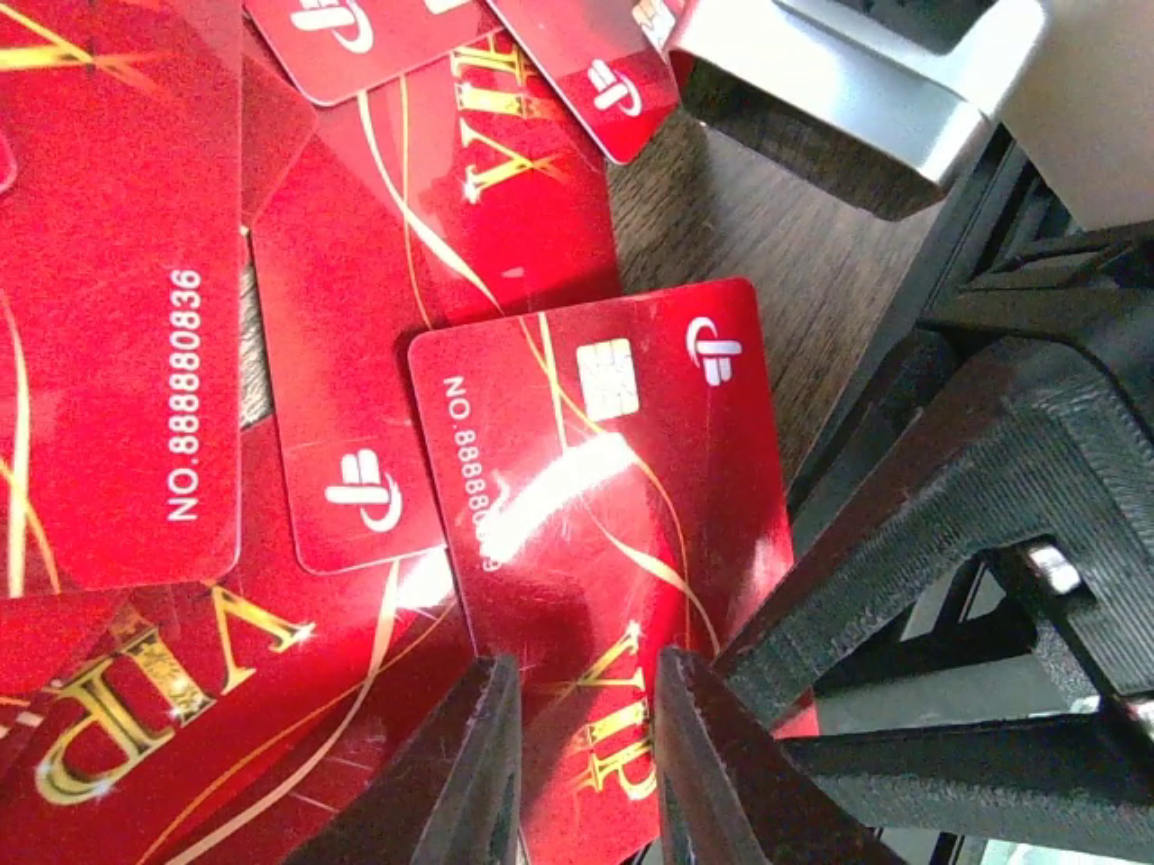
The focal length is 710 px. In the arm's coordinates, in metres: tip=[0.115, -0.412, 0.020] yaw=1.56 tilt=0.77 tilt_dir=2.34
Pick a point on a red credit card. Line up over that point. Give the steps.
Red credit card: pixel (442, 199)
Going straight down, the gripper lands at: (558, 683)
Error right in the image: about -0.018 m
Error up in the image: about 0.068 m
Image right, in the arm's axes = (cos(yaw), sin(yaw)) = (cos(1.56), sin(1.56)) = (0.011, 1.000)
Image up, in the arm's axes = (-sin(yaw), cos(yaw)) = (-1.000, 0.011)
Move = error right * image right + error up * image up = -0.018 * (0.011, 1.000) + 0.068 * (-1.000, 0.011) = (-0.068, -0.017) m
New position = tip + move = (0.115, -0.412) + (-0.068, -0.017) = (0.047, -0.429) m
Length of the move = sqrt((-0.068)^2 + (-0.017)^2) = 0.070 m
Already lined up (within 0.02 m)? 0.070 >= 0.02, so no
